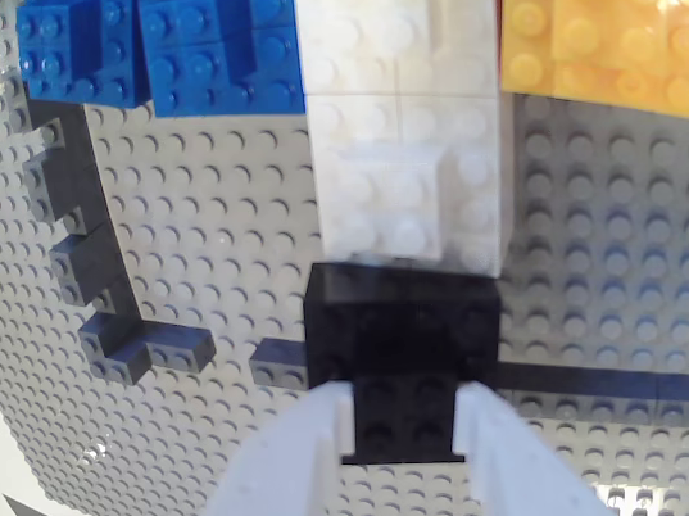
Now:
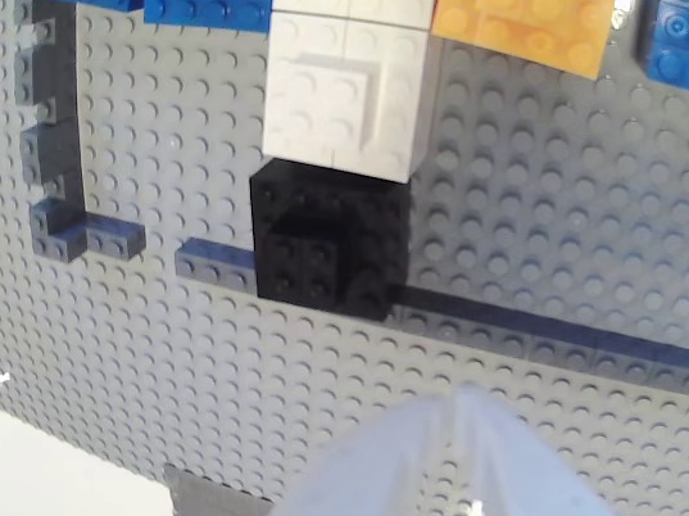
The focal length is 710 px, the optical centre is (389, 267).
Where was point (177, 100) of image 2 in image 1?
[217, 192]
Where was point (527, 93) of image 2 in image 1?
[620, 133]
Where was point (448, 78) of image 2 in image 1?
[526, 130]
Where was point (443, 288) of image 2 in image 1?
[553, 360]
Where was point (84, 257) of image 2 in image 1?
[151, 369]
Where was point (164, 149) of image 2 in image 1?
[214, 247]
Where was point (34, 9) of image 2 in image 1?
[31, 114]
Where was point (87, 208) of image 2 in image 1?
[144, 316]
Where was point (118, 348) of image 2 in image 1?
[208, 454]
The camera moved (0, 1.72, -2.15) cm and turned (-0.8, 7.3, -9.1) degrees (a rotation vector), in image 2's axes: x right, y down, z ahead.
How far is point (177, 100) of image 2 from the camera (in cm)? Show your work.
Match in image 1: (217, 192)
Lens distortion: too large to triangulate
Estimated depth ≈ 17.3 cm
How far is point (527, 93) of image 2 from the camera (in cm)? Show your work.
Match in image 1: (620, 133)
Lens distortion: too large to triangulate
Estimated depth ≈ 14.6 cm
